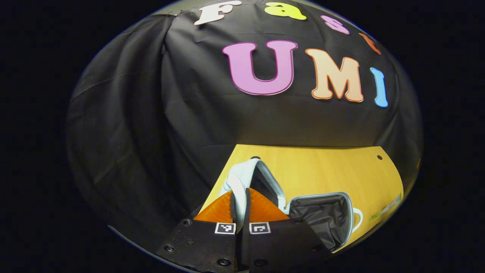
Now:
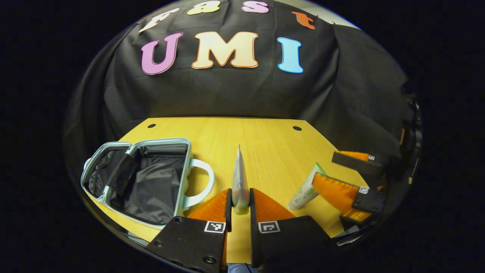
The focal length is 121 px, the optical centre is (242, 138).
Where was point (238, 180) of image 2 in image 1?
moved
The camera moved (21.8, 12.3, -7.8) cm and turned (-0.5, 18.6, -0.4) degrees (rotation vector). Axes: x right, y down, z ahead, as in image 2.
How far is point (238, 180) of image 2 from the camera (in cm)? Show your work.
Match in image 1: it moved, so can't triangulate
Estimated depth ≈ 11.6 cm
